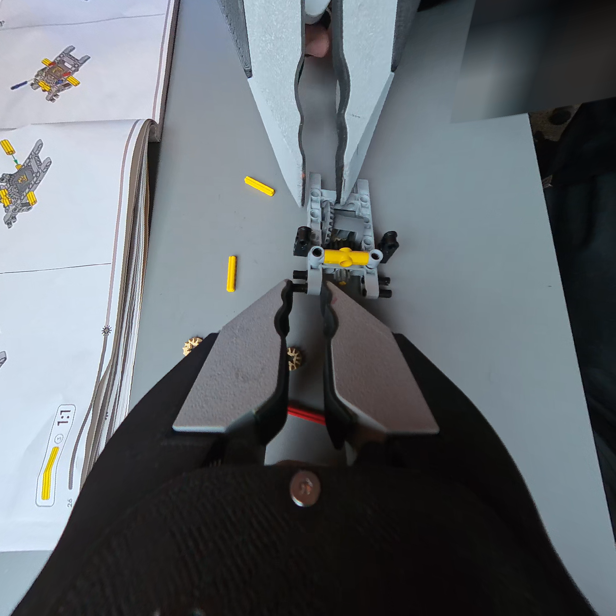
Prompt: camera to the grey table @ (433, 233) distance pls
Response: about 6.6 in

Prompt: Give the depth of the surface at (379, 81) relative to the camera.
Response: about 5.0 in

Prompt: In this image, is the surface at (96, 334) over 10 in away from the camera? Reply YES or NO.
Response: NO

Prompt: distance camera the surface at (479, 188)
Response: about 6.9 in

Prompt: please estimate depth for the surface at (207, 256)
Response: about 6.7 in

